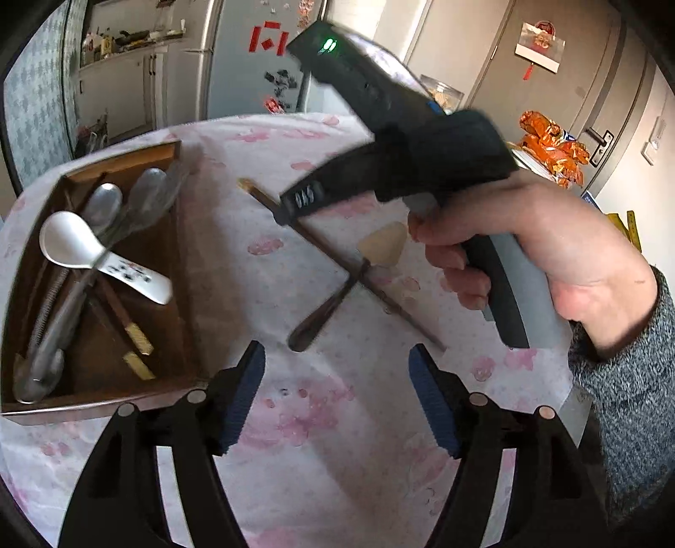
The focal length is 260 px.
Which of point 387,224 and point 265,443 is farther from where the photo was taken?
point 387,224

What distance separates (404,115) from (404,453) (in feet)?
0.575

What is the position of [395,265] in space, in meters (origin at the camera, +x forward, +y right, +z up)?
(0.224, 0.053, 0.012)

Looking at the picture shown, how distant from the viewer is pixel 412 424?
141 millimetres

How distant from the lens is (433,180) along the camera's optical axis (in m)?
0.087

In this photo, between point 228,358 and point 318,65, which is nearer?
point 318,65

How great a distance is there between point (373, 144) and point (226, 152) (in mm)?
269

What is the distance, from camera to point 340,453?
122 millimetres

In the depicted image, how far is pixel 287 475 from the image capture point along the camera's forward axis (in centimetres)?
10.7

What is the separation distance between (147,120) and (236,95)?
4.592 ft

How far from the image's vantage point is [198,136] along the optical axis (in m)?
0.293

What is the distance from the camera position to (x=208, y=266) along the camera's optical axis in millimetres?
175

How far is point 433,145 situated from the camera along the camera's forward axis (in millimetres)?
80

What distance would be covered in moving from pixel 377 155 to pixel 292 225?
0.474 feet

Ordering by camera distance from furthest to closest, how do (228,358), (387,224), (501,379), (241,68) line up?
(241,68)
(387,224)
(501,379)
(228,358)

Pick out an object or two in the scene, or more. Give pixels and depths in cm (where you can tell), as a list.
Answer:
- white ceramic spoon (71, 240)
- wooden tray (156, 239): 16.9 cm
- dark chopstick (321, 242): 21.8 cm
- spatula (381, 248): 23.1 cm

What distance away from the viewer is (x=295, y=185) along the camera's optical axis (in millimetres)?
112

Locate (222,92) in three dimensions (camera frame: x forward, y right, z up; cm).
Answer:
(61.7, -36.5, 60.3)
